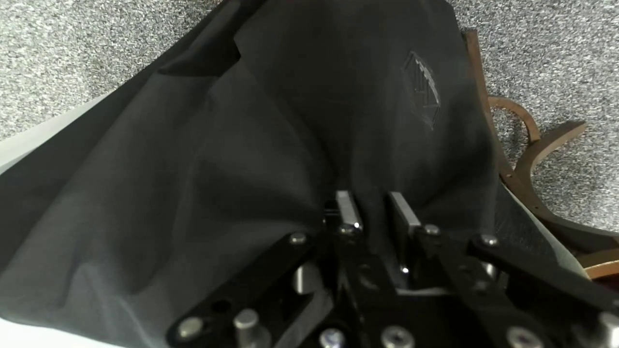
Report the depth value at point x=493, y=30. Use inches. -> Approximately 28.8 inches
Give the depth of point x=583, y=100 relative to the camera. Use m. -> Approximately 0.785 meters
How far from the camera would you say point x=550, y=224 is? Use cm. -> Approximately 46.5 centimeters
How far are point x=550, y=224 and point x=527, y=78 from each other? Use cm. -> Approximately 46.2 centimeters
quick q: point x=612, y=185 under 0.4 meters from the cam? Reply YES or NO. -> NO
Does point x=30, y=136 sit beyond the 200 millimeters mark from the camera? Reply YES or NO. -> YES
